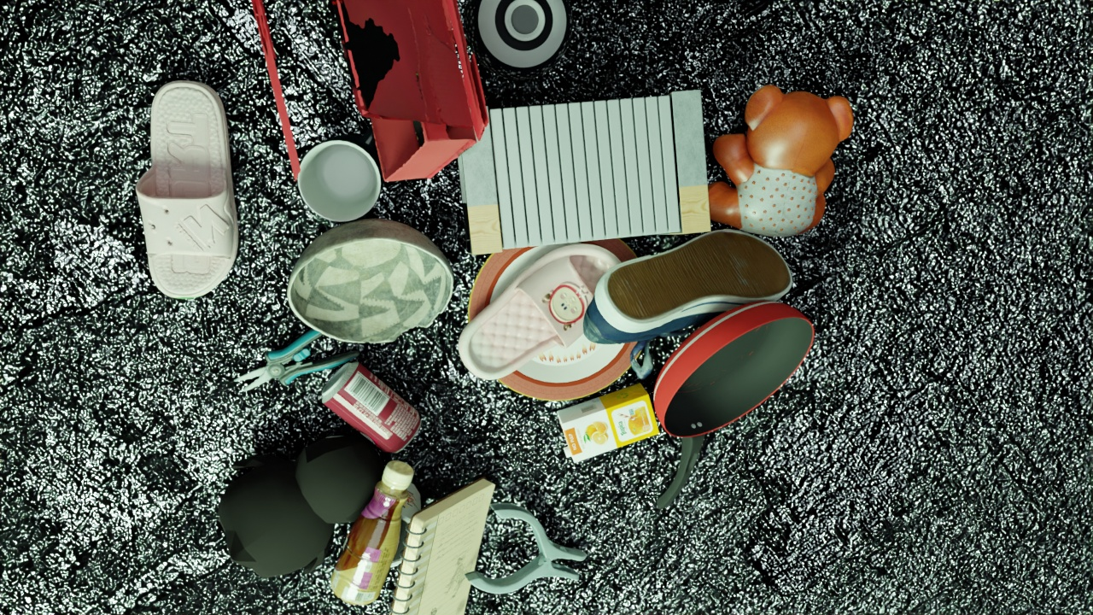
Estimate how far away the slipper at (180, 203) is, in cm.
84.8
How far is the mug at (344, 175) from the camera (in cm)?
84.8
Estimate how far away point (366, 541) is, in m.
0.865
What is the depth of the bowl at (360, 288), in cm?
87.8
